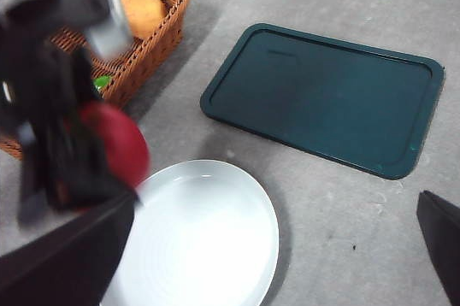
length (the tomato at x=119, y=143) (mm): 66
camera-to-tomato at x=119, y=143 distance (mm): 273
